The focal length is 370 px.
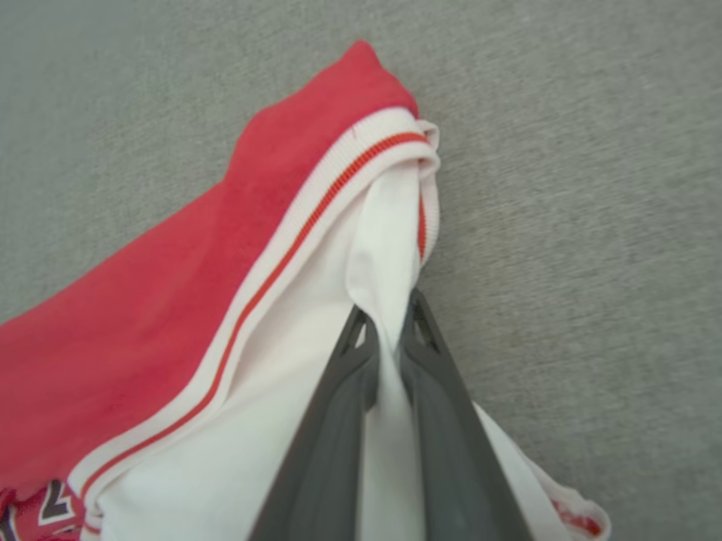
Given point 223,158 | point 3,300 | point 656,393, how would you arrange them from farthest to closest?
point 3,300
point 223,158
point 656,393

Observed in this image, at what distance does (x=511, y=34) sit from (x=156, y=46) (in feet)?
0.53

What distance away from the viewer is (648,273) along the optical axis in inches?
4.09

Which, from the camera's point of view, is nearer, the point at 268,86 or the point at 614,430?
the point at 614,430

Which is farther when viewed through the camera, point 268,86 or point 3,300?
point 3,300

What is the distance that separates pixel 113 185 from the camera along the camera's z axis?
0.554ft

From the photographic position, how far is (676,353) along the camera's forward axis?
0.10m

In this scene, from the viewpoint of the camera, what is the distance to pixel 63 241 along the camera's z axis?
173 millimetres

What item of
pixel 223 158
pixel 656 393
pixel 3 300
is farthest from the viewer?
pixel 3 300

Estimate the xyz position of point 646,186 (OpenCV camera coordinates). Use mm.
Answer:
(86, -25, 107)

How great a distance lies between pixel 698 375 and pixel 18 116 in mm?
325

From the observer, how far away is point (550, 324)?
11.0 cm

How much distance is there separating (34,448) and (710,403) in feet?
0.81

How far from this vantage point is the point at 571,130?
11.6cm

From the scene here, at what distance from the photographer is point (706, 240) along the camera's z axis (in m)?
0.10

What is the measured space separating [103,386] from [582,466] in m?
0.17

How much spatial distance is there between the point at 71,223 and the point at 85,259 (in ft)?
0.07

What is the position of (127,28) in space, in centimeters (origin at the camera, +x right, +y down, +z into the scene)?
(-12.0, -12.5, 18.9)

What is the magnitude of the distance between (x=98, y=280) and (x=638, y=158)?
204 millimetres

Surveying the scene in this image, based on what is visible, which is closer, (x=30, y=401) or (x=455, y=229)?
(x=455, y=229)

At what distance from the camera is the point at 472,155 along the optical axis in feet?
0.41

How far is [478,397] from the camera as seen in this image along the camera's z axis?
0.11 metres

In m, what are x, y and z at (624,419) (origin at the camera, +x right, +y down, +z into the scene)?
(0.074, 0.042, 0.101)
